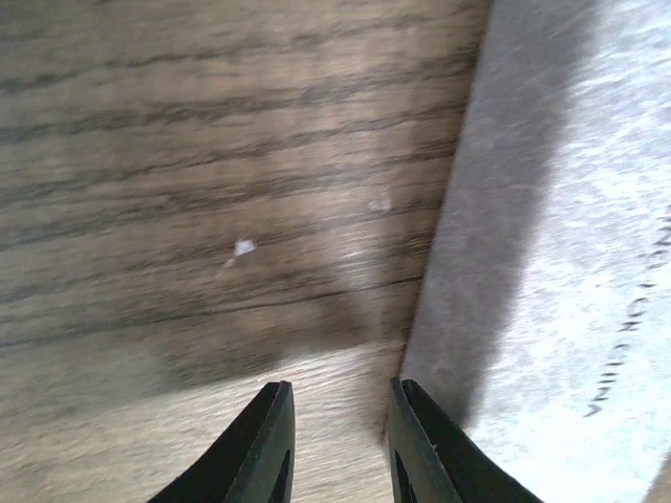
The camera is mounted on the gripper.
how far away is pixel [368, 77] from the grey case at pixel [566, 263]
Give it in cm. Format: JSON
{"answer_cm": 5.5}
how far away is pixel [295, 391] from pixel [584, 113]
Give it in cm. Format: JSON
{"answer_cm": 9.1}
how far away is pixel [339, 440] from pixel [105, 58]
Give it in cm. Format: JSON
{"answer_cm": 11.1}
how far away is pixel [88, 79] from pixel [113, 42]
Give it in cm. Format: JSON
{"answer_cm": 0.8}
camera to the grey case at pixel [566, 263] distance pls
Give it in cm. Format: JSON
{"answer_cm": 7.4}
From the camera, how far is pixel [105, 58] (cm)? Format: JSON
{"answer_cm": 7.5}
